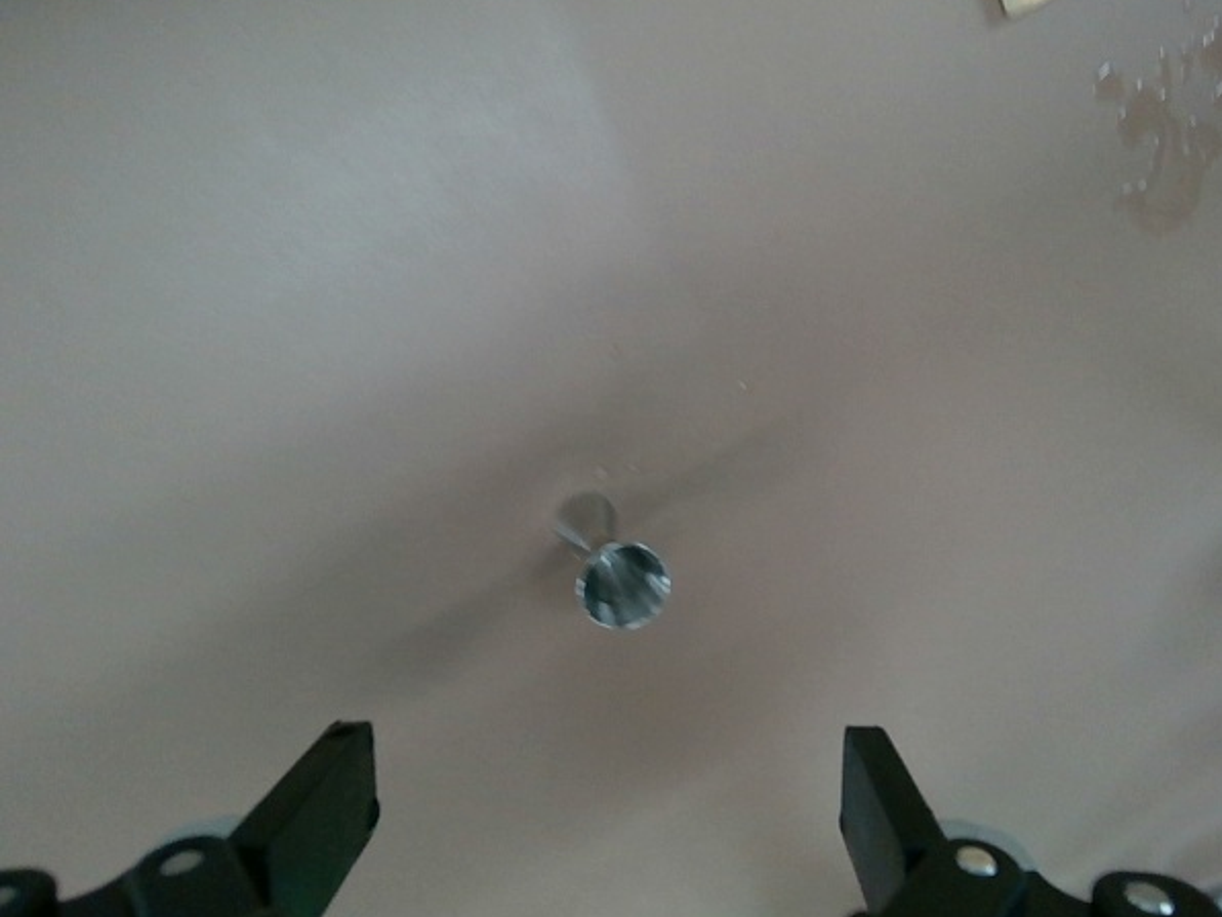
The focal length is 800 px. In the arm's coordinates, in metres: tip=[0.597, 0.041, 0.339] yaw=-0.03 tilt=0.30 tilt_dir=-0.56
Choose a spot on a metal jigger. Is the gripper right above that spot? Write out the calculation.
Metal jigger: pixel (630, 602)
Going straight down, the gripper lands at: (497, 412)
Error right in the picture ≈ 0.058 m
Error up in the picture ≈ -0.089 m
Picture right, in the arm's axes = (cos(yaw), sin(yaw)) = (cos(-0.03), sin(-0.03)) = (1.000, -0.030)
Picture up, in the arm's axes = (-sin(yaw), cos(yaw)) = (0.030, 1.000)
Move = error right × picture right + error up × picture up = 0.058 × (1.000, -0.030) + (-0.089) × (0.030, 1.000) = (0.055, -0.091) m
Target = tip + move = (0.597, 0.041) + (0.055, -0.091) = (0.652, -0.050) m
Length of the move = √(0.055² + (-0.091)²) = 0.106 m
Lined up (within 0.02 m)? 0.106 ≥ 0.02, so no
